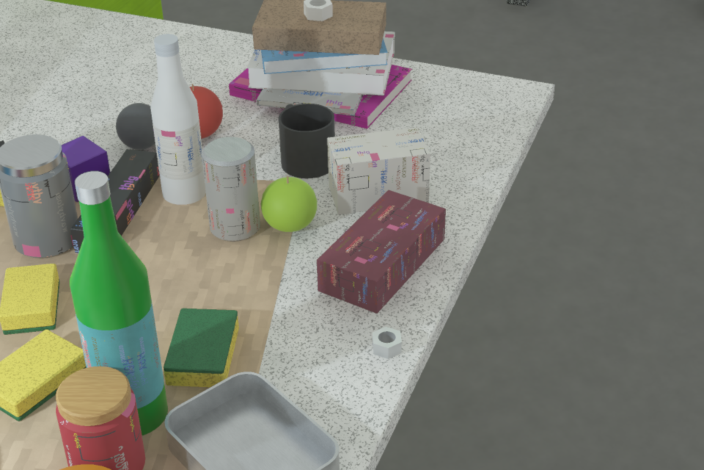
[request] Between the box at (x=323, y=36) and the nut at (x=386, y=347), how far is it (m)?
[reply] Best guess: 0.59 m.
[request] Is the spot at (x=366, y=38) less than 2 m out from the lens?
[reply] Yes.
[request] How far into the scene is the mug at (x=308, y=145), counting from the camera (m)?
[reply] That's 1.59 m.
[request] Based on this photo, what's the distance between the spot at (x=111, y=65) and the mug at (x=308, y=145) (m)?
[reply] Best guess: 0.48 m.
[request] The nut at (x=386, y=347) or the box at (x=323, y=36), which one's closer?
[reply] The nut is closer to the camera.
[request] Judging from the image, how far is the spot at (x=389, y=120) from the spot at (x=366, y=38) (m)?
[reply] Close to 0.13 m.
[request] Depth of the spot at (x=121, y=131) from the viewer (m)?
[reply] Looks like 1.66 m.
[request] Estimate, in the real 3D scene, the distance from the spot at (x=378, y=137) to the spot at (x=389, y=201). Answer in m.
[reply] Best guess: 0.11 m.
